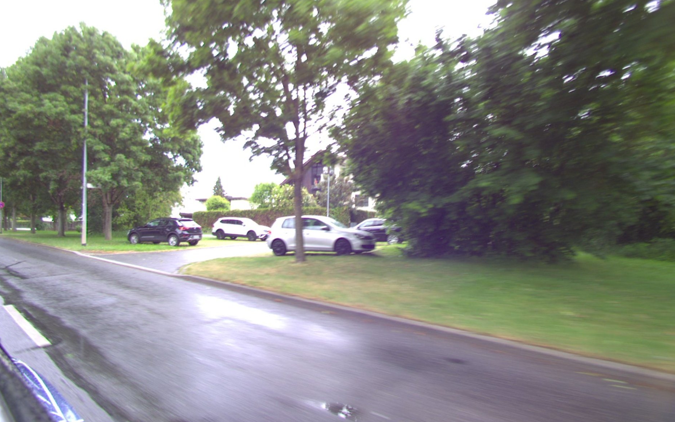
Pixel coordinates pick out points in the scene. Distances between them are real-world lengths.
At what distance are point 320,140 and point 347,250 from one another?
13.5ft

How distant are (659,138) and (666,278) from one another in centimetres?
348

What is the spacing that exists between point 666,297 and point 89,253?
1772 centimetres

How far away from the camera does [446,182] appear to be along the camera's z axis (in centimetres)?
1108

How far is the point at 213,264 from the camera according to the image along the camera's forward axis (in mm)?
10621

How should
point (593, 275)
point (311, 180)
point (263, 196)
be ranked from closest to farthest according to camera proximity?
point (593, 275) → point (263, 196) → point (311, 180)

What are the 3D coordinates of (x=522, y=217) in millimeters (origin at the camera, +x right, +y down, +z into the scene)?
(5686, 207, 11182)

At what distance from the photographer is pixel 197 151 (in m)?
23.1

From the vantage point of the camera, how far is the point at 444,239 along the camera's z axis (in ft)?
41.6

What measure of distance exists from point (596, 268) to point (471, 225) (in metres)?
3.50

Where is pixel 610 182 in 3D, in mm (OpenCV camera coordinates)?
(6564, -658, 8790)

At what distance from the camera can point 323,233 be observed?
12.7 meters

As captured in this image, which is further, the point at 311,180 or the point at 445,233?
the point at 311,180

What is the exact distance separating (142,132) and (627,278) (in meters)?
21.1

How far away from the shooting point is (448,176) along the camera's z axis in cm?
1154

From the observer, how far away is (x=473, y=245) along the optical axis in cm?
1160

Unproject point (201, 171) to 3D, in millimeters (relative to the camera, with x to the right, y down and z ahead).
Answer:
(-9427, -2623, 24756)

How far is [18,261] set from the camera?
12031 mm

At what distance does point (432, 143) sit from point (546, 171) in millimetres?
3012

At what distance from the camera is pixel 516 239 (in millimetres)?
11350

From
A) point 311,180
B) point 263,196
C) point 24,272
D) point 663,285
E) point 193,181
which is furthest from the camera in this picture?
point 311,180

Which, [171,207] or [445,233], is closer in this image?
[445,233]

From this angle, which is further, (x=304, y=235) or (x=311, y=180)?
(x=311, y=180)
